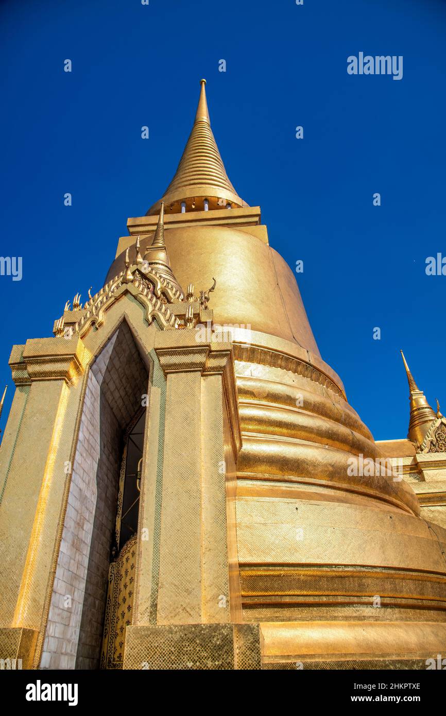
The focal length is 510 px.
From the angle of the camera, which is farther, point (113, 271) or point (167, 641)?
point (113, 271)

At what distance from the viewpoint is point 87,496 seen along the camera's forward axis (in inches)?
192

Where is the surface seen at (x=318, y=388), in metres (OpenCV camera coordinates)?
(1.65, 0.52, 8.80)

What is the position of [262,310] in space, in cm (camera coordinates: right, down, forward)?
(78, -93, 991)

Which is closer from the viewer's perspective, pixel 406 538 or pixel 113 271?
pixel 406 538

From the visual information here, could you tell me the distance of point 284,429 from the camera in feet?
23.6

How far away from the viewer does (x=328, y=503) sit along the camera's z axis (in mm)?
6070

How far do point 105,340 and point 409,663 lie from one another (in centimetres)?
396

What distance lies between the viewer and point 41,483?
4.25 meters

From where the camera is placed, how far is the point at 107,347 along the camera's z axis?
534cm

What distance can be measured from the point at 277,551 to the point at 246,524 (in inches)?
16.7

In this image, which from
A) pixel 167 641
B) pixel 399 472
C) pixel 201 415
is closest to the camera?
pixel 167 641

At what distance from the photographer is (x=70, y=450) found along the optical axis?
179 inches

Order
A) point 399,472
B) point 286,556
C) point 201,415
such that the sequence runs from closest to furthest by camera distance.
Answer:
1. point 201,415
2. point 286,556
3. point 399,472

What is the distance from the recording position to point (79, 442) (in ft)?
15.6

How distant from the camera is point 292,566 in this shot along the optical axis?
538cm

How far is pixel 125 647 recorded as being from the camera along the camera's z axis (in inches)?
131

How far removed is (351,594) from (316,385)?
3.93m

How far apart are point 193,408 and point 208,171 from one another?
12748 millimetres

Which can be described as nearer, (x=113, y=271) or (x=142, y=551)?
(x=142, y=551)

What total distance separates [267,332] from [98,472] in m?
4.74

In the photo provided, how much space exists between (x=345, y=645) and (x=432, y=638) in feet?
4.20

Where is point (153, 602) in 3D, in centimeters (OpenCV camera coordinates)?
(-50, 174, 362)
